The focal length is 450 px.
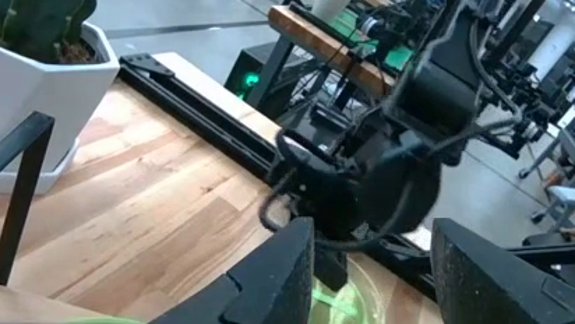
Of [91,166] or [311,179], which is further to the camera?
[91,166]

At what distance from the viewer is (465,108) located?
1.269 ft

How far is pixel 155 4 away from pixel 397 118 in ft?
11.64

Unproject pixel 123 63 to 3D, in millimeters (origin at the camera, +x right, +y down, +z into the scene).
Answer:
(-243, -147, 704)

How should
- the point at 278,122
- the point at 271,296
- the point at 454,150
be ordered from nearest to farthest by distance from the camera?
the point at 271,296
the point at 454,150
the point at 278,122

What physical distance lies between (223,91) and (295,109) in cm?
178.2

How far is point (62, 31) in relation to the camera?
396 millimetres

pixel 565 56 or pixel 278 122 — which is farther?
pixel 565 56

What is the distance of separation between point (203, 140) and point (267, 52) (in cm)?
167.0

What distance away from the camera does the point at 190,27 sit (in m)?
3.54

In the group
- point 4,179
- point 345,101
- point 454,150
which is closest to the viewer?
point 454,150

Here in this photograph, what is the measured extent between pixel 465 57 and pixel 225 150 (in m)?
0.37

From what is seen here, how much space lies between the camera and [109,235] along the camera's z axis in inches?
17.89

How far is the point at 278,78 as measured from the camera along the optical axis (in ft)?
6.16

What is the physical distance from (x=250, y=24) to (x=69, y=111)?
162.43 inches

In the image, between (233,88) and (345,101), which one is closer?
(233,88)

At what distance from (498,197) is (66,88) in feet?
12.09

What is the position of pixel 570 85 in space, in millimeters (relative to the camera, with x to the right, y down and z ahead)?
(2876, -778, 4299)

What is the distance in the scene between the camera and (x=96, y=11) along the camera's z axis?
2.98 meters

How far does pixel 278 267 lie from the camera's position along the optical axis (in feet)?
0.25

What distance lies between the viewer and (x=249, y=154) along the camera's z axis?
0.66 metres

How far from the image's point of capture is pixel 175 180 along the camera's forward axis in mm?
567

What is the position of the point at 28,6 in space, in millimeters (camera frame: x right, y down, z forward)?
(-201, -122, 376)
